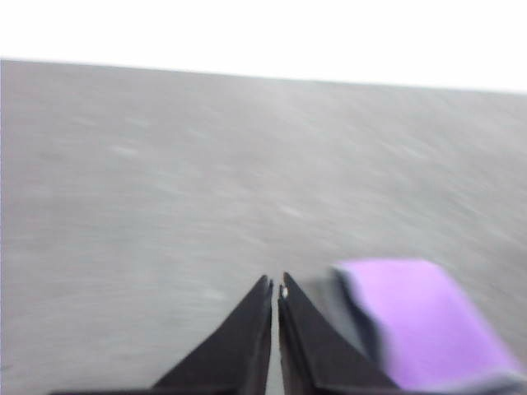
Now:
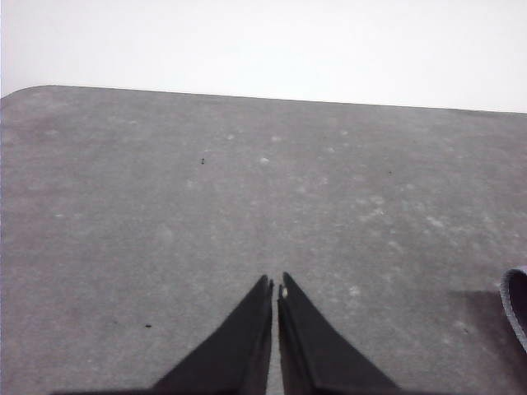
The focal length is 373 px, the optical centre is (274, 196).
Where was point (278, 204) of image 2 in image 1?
[153, 208]
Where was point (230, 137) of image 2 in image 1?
[100, 127]
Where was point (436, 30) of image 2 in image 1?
[311, 13]
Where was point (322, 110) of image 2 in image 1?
[204, 90]
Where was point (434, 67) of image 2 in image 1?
[311, 49]
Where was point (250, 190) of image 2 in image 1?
[123, 194]
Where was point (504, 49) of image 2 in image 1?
[372, 34]
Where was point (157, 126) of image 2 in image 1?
[12, 114]
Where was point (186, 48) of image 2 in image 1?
[43, 17]
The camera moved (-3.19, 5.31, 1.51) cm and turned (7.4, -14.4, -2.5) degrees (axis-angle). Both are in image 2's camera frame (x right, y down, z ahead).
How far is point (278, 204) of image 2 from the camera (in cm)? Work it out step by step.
In image 1: (153, 208)
Lens distortion: small
With the camera's turn undone = (153, 208) rotated by (-7.4, 14.4, 2.5) degrees = (249, 252)
Parallax in y = 252 - 204 = 48 px
Pixels from centre = 252 - 196 = 56 px
Depth = (focal length * move down - pixels from centre * move ahead) / parallax = (373 * 5.31 - 56 * 1.51) / 48 = (1980.63 - 84.56) / 48 = 1896.07 / 48 = 39.5 cm
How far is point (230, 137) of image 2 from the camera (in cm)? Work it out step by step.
In image 1: (100, 127)
Lens distortion: small
With the camera's turn undone = (100, 127) rotated by (-7.4, 14.4, 2.5) degrees = (208, 175)
Parallax in y = 175 - 137 = 38 px
Pixels from centre = 175 - 196 = -21 px
Depth = (focal length * move down - pixels from centre * move ahead) / parallax = (373 * 5.31 - (-21) * 1.51) / 38 = (1980.63 - (-31.71)) / 38 = 2012.34 / 38 = 53.0 cm
